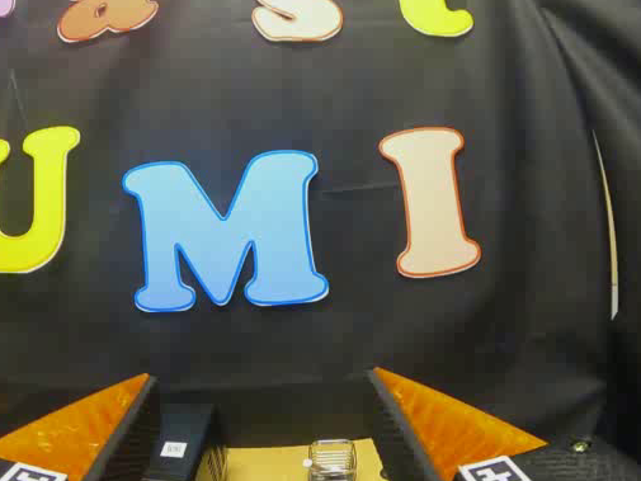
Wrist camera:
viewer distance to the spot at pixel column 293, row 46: 67.9cm
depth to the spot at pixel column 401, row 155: 71.1cm
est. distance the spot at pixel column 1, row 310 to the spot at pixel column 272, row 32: 84.0cm
